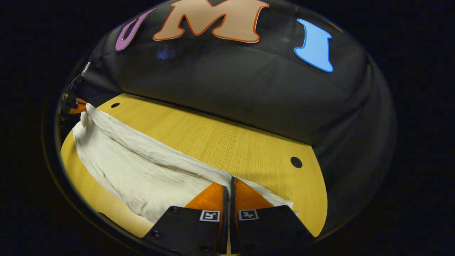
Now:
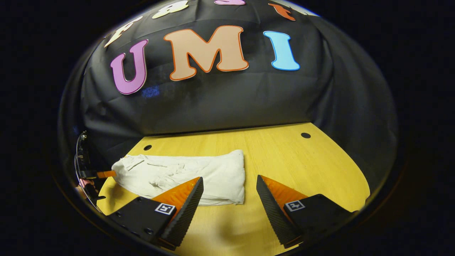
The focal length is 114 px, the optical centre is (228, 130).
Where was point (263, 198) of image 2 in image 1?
on the gripper
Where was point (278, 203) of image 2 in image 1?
on the gripper
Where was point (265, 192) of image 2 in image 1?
on the gripper
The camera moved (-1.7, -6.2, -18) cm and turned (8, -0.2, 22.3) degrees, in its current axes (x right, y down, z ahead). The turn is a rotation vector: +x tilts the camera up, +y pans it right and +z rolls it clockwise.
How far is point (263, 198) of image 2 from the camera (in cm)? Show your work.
Same point in image 1: it moves with the camera, so can't triangulate
Depth by eye ~ 10.6 cm
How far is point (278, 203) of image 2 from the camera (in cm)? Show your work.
Same point in image 1: it moves with the camera, so can't triangulate
Depth by eye ~ 7.6 cm
